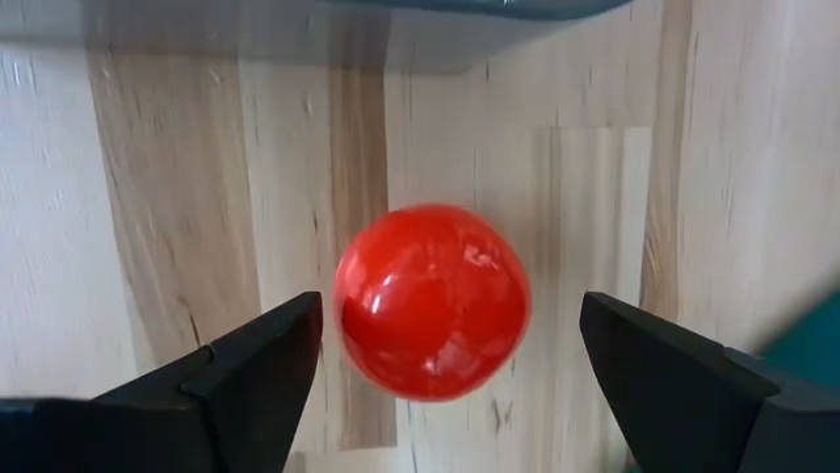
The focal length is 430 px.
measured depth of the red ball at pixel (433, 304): 10.4 cm
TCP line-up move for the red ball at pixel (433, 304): Left: 0.7 cm, up: 0.5 cm
